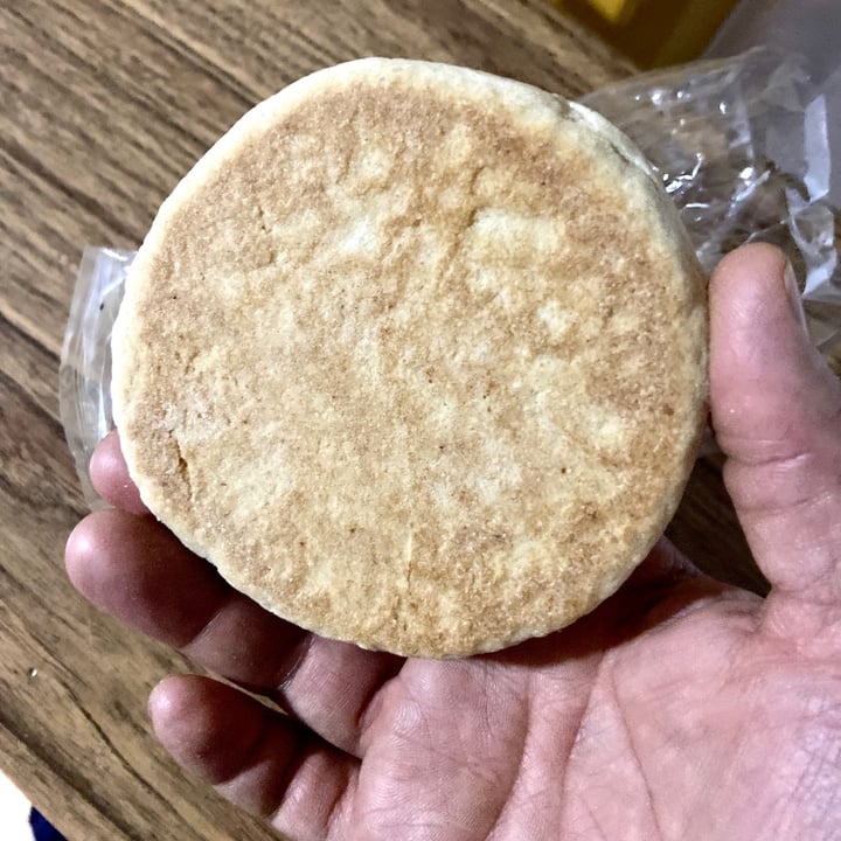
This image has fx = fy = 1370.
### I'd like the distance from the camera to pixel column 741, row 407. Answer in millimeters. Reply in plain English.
The distance between the lens and pixel column 741, row 407 is 220mm.

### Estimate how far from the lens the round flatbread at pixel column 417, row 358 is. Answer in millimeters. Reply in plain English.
The picture puts the round flatbread at pixel column 417, row 358 at a depth of 227mm.

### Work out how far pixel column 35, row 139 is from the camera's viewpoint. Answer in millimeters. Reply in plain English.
Pixel column 35, row 139 lies at roughly 288mm from the camera.

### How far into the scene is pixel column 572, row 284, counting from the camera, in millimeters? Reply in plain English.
Pixel column 572, row 284 appears at a camera distance of 221mm.

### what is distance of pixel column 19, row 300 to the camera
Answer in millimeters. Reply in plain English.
The camera's distance to pixel column 19, row 300 comes out to 289mm.

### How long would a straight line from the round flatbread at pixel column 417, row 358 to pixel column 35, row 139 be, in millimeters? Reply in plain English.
The segment joining the round flatbread at pixel column 417, row 358 and pixel column 35, row 139 has a length of 112mm.

